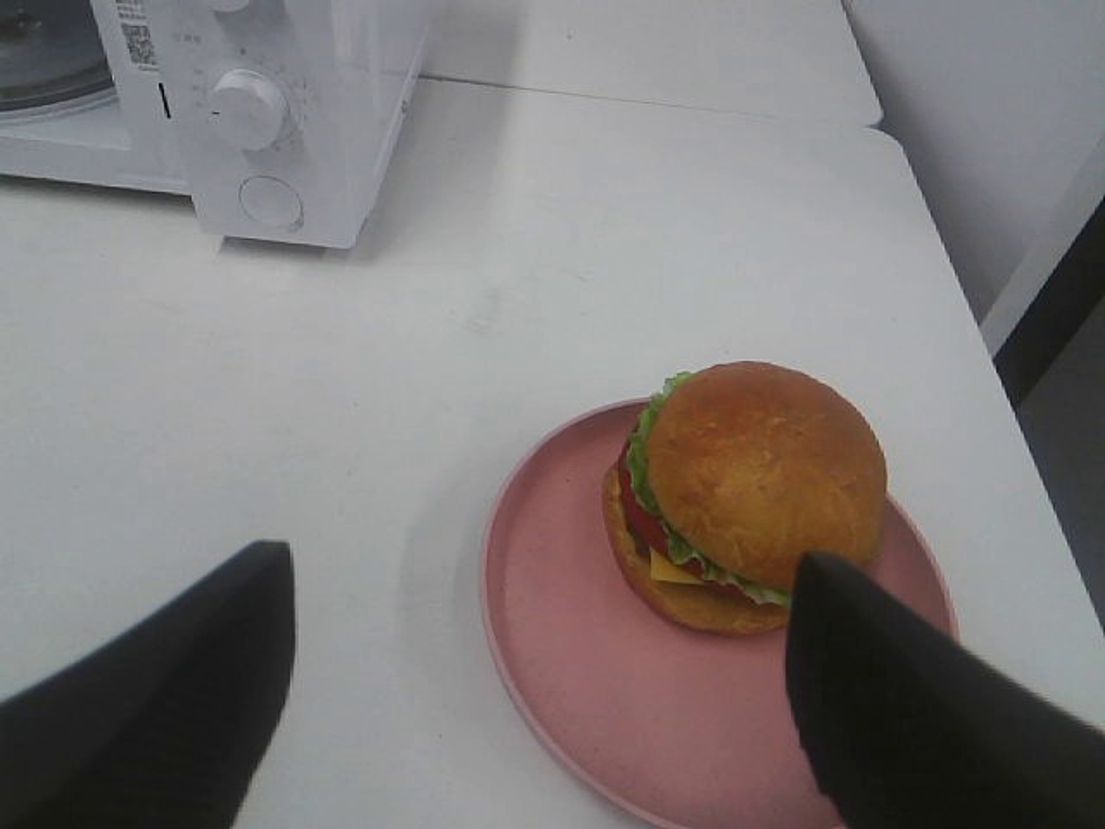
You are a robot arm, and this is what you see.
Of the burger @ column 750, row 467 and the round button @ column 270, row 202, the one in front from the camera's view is the burger.
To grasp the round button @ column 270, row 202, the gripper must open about 3.5 cm.
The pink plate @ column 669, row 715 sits 34.9 cm from the camera.
